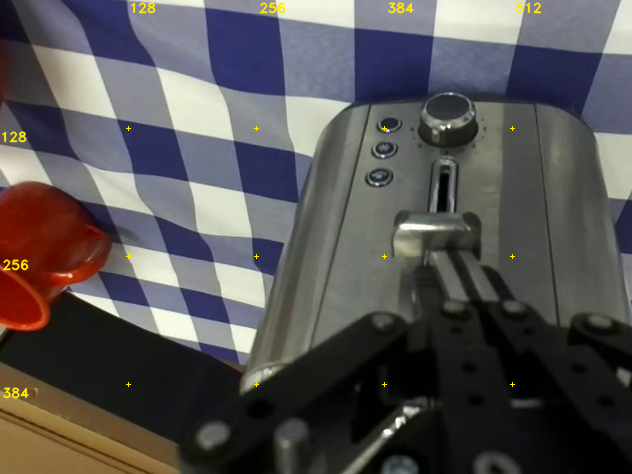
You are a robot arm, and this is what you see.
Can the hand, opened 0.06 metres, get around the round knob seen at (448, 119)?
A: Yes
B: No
A
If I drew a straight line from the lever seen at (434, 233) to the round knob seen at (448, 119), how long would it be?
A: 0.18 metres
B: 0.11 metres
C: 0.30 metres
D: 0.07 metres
D
